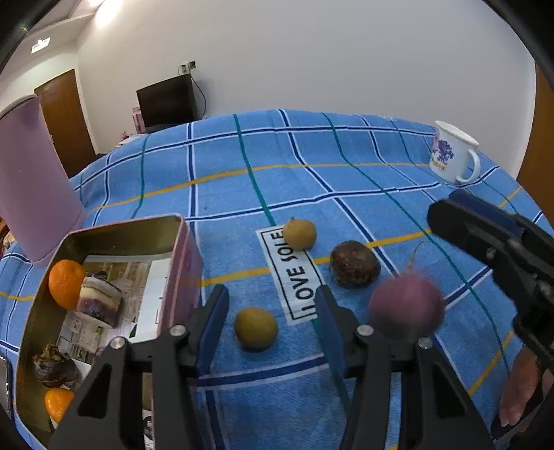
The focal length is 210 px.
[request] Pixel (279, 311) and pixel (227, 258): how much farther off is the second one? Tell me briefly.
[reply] That's about 3.5 centimetres.
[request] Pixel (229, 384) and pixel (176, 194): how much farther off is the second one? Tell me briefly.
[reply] That's about 14.8 centimetres.
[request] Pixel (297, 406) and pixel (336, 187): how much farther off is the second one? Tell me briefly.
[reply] That's about 15.3 centimetres.
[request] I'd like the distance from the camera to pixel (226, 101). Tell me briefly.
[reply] 136.7 centimetres, roughly.
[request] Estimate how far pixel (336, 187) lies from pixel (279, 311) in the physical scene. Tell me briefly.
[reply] Roughly 17.1 centimetres.
